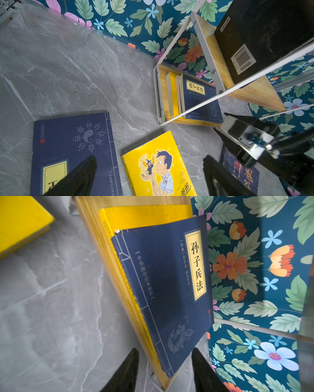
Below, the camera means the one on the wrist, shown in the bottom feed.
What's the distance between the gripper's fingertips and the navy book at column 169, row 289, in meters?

0.068

